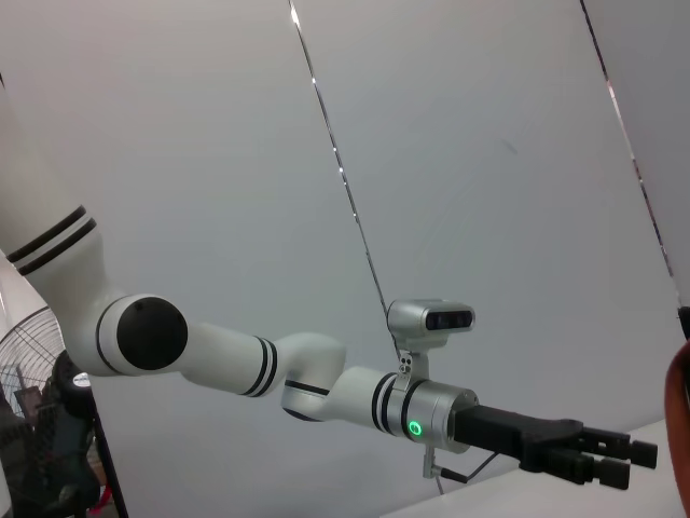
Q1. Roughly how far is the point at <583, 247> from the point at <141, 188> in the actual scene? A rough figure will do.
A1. 64cm

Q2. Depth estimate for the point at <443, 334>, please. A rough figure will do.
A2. Roughly 61cm.

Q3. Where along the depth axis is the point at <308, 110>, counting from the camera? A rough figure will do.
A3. 92cm from the camera.

